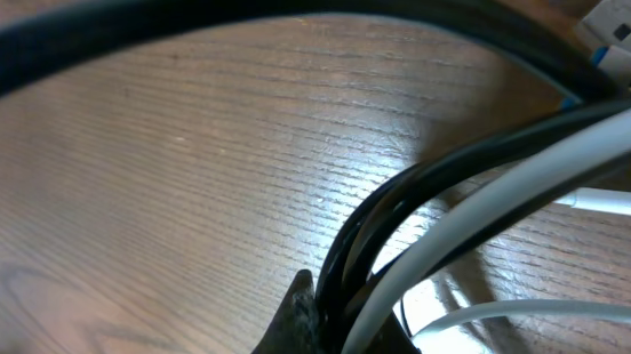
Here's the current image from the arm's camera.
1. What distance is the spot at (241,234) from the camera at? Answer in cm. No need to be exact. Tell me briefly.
The spot at (241,234) lies at roughly 17 cm from the camera.
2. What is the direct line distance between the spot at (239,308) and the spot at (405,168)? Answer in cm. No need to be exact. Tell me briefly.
distance from the spot at (239,308) to the spot at (405,168) is roughly 11 cm
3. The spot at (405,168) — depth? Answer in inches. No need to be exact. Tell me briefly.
Relative to the camera, the spot at (405,168) sits at a depth of 5 in.
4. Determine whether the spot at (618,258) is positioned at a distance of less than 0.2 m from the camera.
yes
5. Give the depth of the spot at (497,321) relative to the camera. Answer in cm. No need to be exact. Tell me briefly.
The spot at (497,321) is at a depth of 12 cm.
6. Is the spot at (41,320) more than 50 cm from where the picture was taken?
no
